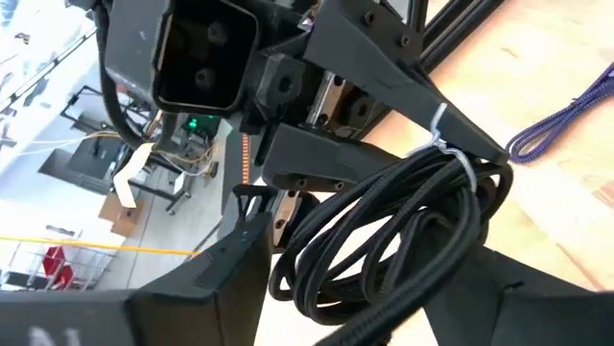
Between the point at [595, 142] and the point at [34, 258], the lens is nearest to the point at [595, 142].
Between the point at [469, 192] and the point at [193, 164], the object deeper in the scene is the point at [193, 164].
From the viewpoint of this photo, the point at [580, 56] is 312 mm away.
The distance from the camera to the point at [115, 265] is 5435 mm.
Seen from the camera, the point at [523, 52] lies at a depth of 363 mm.
